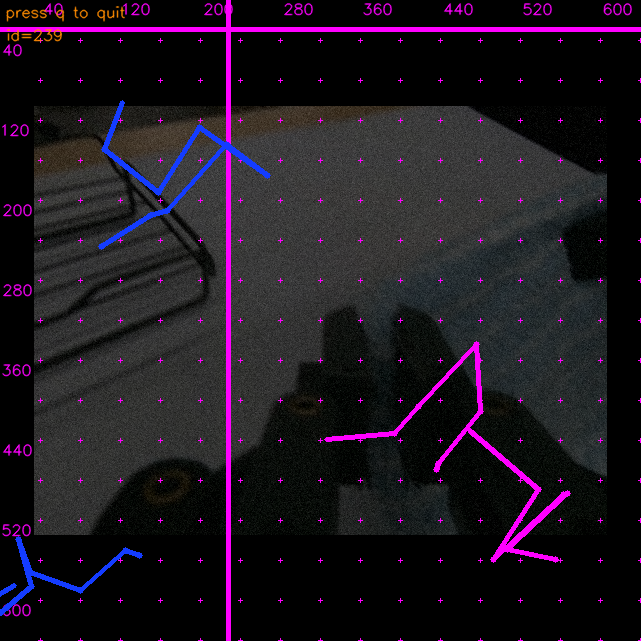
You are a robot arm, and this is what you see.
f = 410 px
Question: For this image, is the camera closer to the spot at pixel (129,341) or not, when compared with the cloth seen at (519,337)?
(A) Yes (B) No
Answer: B

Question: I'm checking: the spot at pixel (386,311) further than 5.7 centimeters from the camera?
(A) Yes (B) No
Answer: A

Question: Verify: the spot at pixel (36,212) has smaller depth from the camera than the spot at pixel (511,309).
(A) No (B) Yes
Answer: A

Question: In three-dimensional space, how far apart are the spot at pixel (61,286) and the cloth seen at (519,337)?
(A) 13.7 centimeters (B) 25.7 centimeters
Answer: B

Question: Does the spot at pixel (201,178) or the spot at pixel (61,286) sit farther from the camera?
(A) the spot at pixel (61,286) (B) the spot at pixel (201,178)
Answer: B

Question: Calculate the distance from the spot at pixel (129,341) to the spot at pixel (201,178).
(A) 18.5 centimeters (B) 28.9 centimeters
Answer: A

